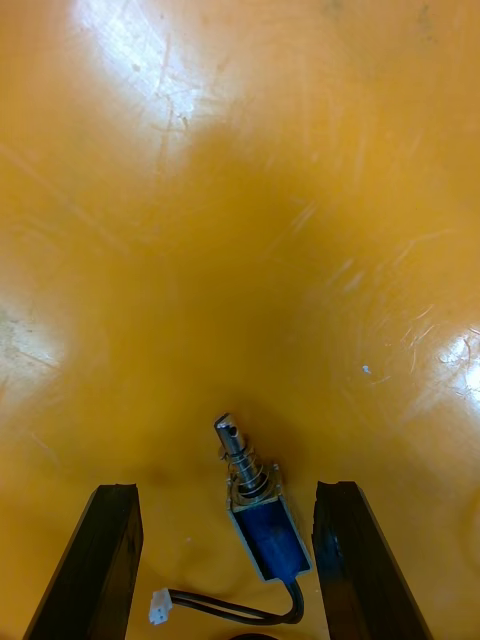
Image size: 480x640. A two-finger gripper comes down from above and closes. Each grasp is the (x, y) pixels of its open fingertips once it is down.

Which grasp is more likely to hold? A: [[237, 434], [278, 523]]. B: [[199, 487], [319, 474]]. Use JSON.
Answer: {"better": "B", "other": "too_narrow"}

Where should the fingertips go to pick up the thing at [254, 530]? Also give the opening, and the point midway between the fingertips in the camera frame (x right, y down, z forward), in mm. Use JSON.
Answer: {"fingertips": [[212, 544], [337, 509]], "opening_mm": 38, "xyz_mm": [13, 63, 114]}

